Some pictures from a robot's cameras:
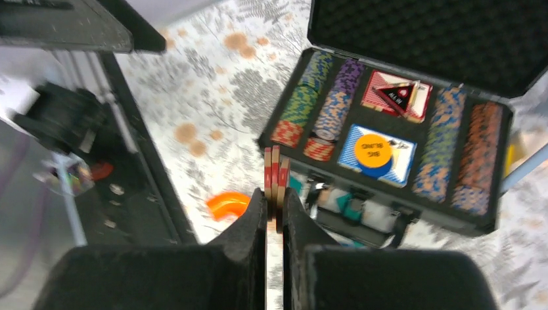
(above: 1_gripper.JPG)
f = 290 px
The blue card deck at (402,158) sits 15.1 inches from the camera.
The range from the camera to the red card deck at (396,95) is 16.4 inches.
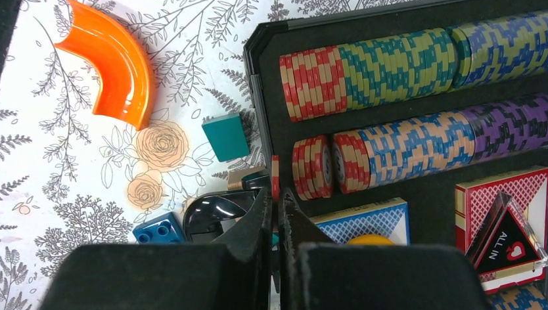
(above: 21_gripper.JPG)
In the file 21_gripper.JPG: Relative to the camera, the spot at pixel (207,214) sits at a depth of 7.6 inches.
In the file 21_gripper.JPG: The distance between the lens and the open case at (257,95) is 6.5 inches.
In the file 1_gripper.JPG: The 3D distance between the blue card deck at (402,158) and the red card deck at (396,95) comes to 3.9 inches.
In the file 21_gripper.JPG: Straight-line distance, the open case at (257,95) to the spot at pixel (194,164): 3.5 inches.
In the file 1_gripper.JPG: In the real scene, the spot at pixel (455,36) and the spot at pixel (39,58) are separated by 30.9 inches, point to point.
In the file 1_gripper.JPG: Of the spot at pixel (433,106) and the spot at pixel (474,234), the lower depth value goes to the spot at pixel (474,234).
